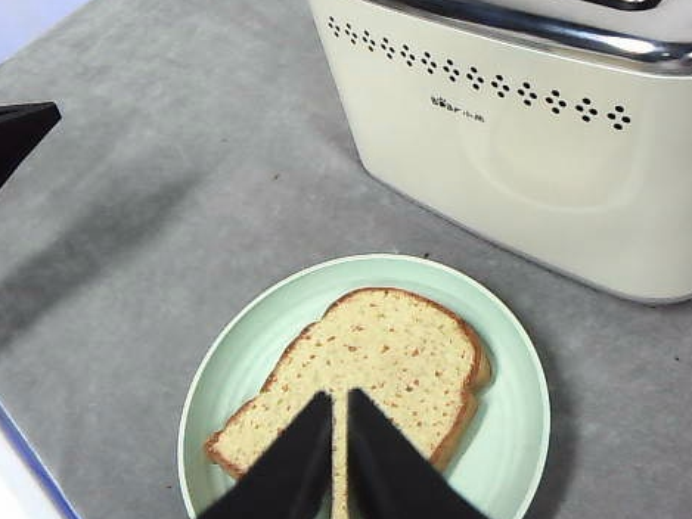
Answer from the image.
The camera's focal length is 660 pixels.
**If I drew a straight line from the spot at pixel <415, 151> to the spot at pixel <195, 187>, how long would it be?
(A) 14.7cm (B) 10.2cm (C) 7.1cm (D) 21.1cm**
D

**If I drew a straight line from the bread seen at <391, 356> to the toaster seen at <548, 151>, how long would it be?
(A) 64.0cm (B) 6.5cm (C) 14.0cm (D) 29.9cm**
C

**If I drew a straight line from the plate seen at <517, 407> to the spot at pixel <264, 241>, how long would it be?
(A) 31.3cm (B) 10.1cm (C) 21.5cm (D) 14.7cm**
C

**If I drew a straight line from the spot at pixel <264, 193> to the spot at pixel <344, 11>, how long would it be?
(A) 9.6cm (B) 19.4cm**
B

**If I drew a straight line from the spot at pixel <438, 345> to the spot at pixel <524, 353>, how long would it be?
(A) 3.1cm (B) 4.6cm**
B

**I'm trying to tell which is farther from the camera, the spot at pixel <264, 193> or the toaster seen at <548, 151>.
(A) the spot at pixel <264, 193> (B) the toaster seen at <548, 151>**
A

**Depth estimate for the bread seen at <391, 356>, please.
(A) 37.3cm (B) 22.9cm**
A

